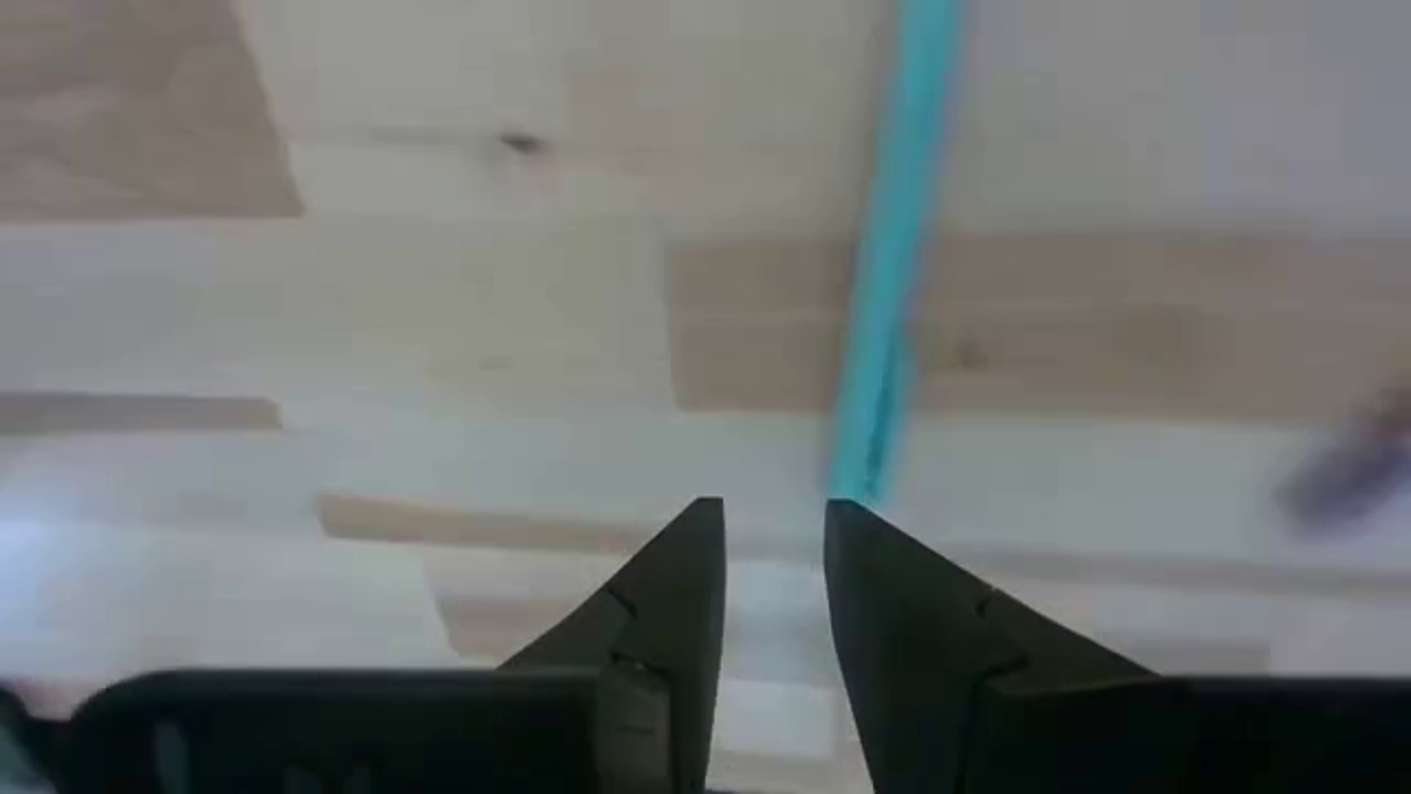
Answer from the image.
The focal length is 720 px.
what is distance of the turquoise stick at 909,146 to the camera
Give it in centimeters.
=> 12.1
